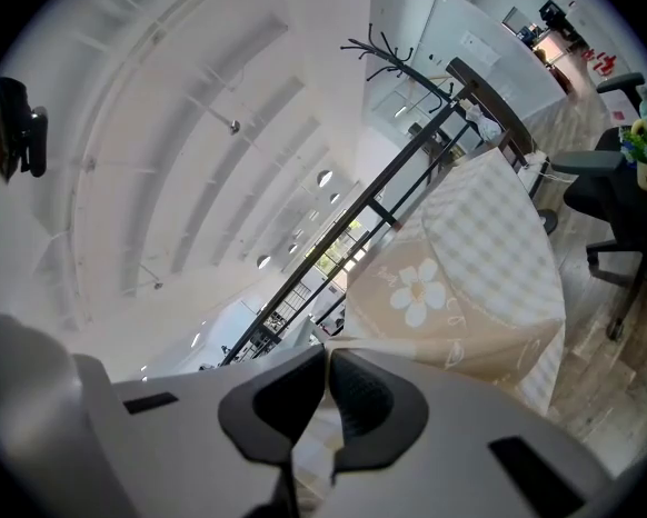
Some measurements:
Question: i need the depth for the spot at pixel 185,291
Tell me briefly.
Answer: The z-distance from the camera to the spot at pixel 185,291 is 405.0cm.

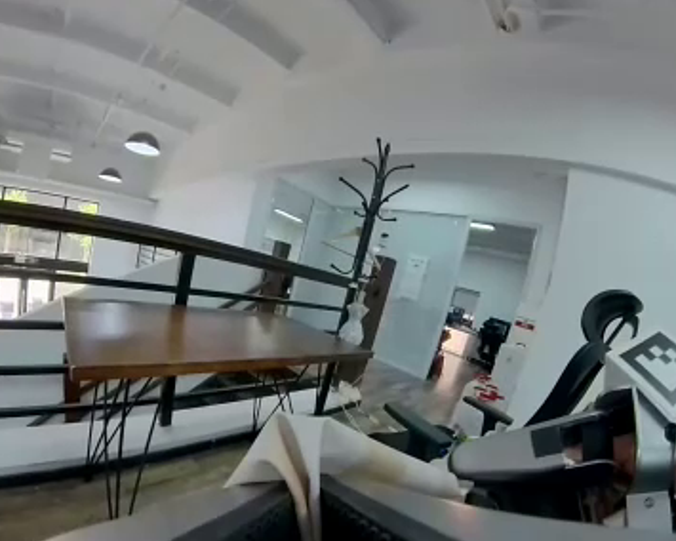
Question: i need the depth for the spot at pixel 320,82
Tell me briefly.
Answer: The z-distance from the camera to the spot at pixel 320,82 is 330.8cm.

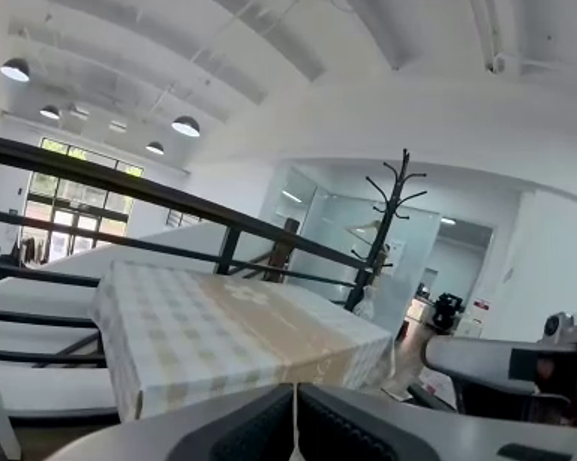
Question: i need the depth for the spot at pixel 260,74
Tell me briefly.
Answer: The z-distance from the camera to the spot at pixel 260,74 is 376.4cm.

